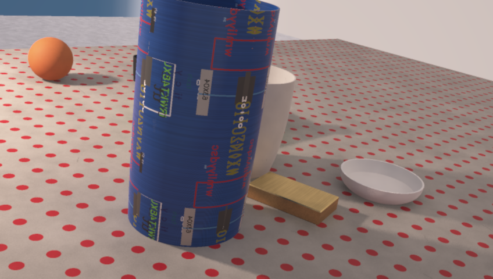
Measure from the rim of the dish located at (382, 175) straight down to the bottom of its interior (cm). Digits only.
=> 1.2
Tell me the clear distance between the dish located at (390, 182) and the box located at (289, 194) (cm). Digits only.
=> 3.6
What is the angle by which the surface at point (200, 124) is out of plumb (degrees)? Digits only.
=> 1
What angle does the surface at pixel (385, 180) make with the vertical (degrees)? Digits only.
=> 90
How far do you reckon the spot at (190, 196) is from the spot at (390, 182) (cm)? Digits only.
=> 25.6
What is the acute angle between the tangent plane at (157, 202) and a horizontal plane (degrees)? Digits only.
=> 88
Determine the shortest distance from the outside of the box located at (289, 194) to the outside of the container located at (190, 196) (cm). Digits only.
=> 2.5
